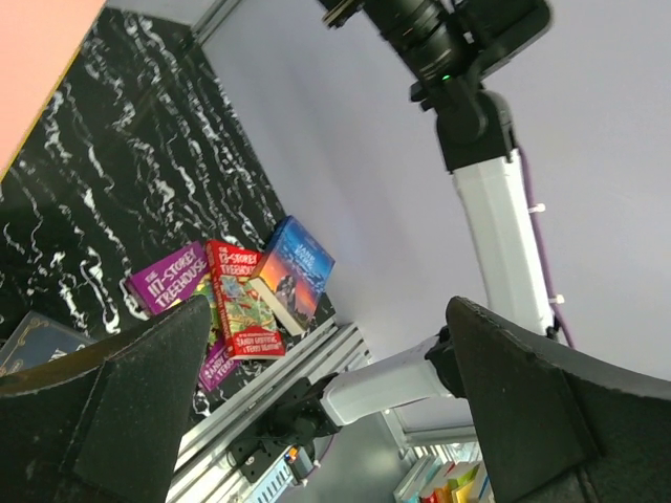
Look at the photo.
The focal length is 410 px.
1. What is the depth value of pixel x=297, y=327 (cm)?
75.7 centimeters
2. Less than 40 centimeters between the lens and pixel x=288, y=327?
no
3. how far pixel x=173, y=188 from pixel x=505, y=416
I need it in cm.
68.9 centimeters
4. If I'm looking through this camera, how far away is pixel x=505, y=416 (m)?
0.103 meters
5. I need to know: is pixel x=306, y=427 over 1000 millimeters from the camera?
no
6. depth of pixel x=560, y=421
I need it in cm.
7.9 centimeters
